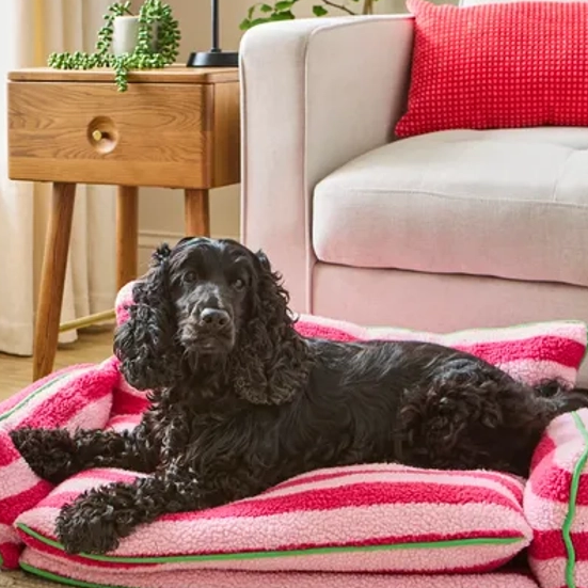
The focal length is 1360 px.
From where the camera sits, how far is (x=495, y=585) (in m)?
1.63

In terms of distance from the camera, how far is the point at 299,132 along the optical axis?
2.39 m

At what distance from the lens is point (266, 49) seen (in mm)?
2392

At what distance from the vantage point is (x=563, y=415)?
191 cm

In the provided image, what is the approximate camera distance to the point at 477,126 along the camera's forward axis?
105 inches

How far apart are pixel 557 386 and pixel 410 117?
83 cm

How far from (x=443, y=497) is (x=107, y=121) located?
126 centimetres

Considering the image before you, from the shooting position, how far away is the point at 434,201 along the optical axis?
2.23 m

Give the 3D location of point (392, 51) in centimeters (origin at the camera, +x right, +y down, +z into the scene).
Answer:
(19, -48, 270)

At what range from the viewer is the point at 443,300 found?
2.29 m

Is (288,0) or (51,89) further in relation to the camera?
(288,0)

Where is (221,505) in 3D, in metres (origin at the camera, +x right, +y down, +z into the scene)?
(-0.09, 0.27, 1.76)

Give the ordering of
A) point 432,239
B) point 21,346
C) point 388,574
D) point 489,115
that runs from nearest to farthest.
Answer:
point 388,574 → point 432,239 → point 489,115 → point 21,346

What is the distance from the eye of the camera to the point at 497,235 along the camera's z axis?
2187mm

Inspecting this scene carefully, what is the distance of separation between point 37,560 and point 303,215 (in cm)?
89

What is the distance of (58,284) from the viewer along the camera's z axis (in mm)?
2803

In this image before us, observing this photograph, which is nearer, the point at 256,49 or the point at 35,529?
the point at 35,529

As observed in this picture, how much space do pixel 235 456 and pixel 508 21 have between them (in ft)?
4.14

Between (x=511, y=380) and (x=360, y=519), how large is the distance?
37 centimetres

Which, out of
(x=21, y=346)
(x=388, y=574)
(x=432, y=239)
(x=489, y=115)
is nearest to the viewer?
(x=388, y=574)

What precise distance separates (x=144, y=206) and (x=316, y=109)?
1504mm

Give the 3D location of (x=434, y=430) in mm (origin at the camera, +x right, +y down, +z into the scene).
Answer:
(190, 185, 1833)

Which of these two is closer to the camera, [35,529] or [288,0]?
[35,529]
